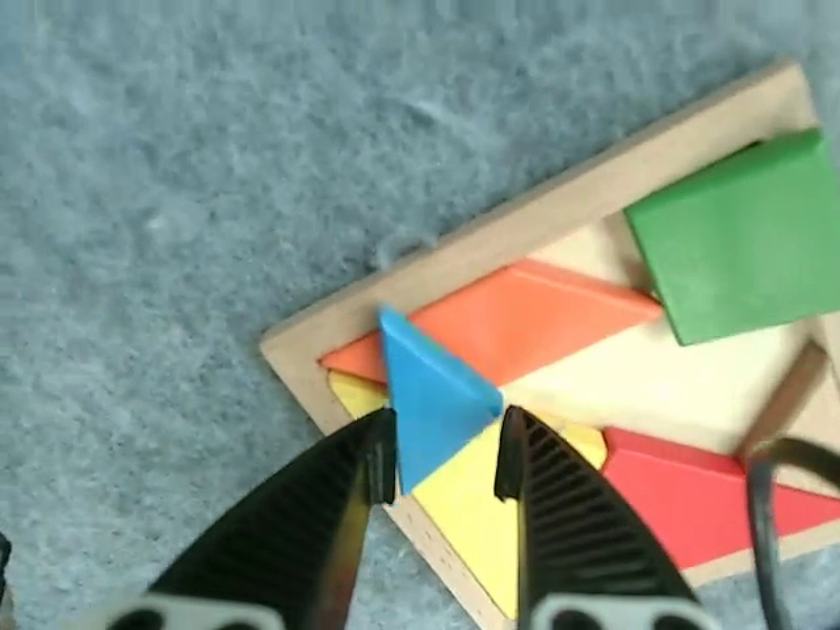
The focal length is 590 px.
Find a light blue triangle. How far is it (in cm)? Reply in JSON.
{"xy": [441, 393], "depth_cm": 12.1}
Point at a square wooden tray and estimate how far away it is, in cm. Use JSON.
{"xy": [525, 230], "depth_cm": 11.9}
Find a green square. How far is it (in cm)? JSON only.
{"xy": [740, 235], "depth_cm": 11.2}
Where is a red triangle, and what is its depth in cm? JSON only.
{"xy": [696, 494], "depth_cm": 14.6}
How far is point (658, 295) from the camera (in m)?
0.13
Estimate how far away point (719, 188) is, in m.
0.11
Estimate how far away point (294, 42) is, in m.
0.11
